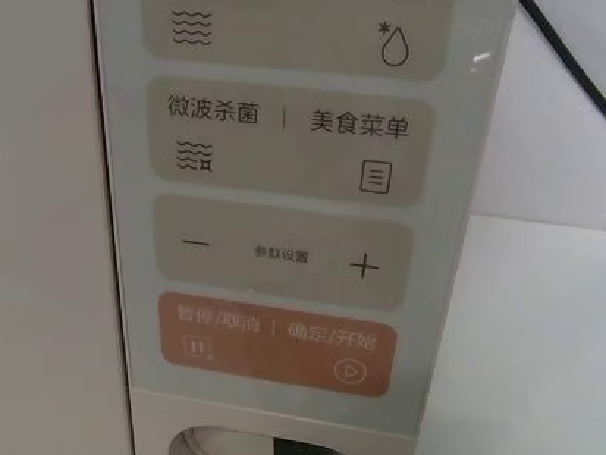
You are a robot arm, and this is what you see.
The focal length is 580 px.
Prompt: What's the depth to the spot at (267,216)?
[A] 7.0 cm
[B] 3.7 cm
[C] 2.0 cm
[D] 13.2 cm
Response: D

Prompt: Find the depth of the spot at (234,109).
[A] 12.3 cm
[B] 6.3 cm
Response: A

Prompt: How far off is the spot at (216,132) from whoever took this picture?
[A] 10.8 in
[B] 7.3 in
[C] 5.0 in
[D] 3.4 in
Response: C

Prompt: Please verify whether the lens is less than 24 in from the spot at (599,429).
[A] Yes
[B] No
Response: A

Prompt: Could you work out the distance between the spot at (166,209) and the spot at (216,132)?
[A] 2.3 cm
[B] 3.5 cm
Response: A

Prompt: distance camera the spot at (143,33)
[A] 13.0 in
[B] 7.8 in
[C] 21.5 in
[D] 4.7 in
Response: D

